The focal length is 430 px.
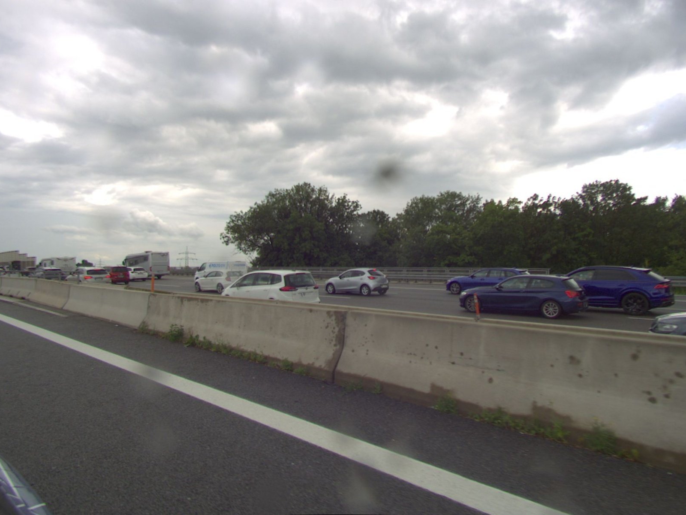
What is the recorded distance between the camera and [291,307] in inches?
467

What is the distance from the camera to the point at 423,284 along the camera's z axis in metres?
32.9

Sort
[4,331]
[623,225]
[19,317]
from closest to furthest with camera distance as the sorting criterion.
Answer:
1. [4,331]
2. [19,317]
3. [623,225]

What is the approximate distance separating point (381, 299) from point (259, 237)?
6062cm

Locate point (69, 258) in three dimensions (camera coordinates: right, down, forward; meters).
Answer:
(-30.70, 0.10, 47.88)

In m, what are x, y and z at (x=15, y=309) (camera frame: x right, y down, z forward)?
(-10.70, 1.66, 13.93)

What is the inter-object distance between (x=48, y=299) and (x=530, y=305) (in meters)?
16.4

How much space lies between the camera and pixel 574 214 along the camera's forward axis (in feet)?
232

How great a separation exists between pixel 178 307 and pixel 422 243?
6757 centimetres

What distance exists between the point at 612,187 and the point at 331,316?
78692 mm

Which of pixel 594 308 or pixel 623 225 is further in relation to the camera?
pixel 623 225

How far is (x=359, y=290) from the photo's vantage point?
76.2ft

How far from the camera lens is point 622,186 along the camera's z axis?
7115 centimetres

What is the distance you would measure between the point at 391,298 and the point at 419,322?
41.1 feet

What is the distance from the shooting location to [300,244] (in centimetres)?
7534

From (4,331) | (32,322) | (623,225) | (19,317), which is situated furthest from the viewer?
(623,225)

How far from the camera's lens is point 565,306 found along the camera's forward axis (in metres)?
13.7

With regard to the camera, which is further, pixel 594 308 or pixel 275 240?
pixel 275 240

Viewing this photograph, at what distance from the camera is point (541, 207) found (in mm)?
69807

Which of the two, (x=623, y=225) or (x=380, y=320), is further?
(x=623, y=225)

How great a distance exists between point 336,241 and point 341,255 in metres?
4.66

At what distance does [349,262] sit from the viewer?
257ft

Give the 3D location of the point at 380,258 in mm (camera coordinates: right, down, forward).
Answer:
(7045, 223, 79756)
